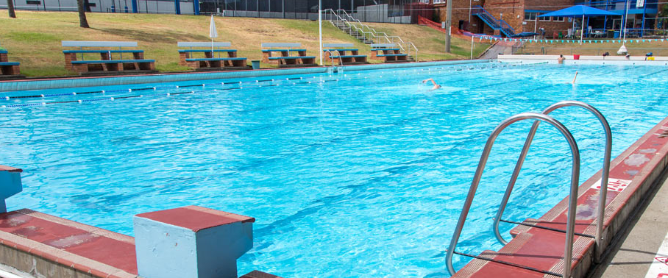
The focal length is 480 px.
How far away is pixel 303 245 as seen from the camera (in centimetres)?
435

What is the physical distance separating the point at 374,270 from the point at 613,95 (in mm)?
13442

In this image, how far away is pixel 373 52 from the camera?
27951 mm

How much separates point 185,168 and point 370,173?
2.47 m

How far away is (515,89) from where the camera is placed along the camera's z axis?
15.9 m

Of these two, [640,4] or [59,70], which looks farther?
[640,4]

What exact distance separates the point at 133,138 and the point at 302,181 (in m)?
4.00

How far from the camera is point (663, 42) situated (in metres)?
32.0

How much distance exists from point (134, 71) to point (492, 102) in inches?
513

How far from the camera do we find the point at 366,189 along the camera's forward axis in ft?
18.6

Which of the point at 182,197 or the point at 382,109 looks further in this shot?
the point at 382,109

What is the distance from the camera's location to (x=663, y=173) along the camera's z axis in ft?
15.4

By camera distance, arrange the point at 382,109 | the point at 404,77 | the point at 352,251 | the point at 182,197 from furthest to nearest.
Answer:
the point at 404,77, the point at 382,109, the point at 182,197, the point at 352,251

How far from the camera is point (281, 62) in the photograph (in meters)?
22.4

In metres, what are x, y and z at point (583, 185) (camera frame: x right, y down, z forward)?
(2.30, 0.43, 4.25)

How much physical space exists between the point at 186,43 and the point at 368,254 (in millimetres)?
18067

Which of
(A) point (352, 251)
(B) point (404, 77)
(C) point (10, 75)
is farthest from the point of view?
(B) point (404, 77)

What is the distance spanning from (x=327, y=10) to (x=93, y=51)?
2180cm

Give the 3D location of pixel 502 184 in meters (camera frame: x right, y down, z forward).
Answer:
(2.08, 0.56, 5.76)

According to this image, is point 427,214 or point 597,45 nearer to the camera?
point 427,214

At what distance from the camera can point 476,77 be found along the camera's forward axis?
67.7 ft

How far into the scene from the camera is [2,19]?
24.2 meters

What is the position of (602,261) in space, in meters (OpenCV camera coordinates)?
(1.67, 0.76, 2.86)
